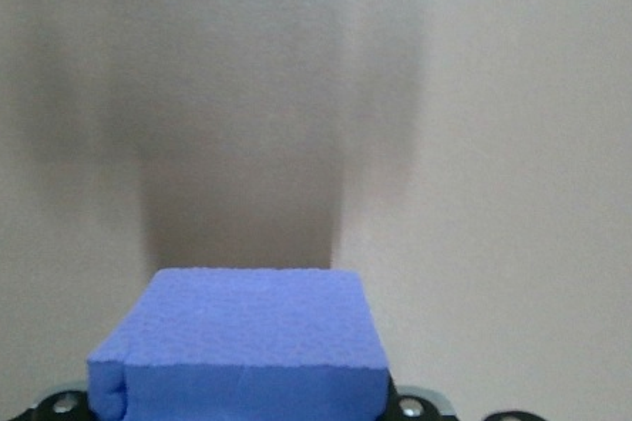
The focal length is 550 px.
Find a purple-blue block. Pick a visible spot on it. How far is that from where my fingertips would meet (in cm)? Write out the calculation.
Where the fingertips would meet: pixel (253, 373), depth ≈ 16.4 cm
Purple-blue block: pixel (237, 387), depth ≈ 10.7 cm
Forward = object depth − fingertip depth = 10.7 − 16.4 = -5.7 cm
Right of the fingertips ≈ 0.0 cm
Down from the fingertips ≈ -1.9 cm
Distance = √(forward² + right² + down²) = √((-5.7)² + 0.0² + (-1.9)²) = 6.0 cm
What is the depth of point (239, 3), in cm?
18.5
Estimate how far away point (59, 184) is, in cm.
19.2
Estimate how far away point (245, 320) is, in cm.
12.6
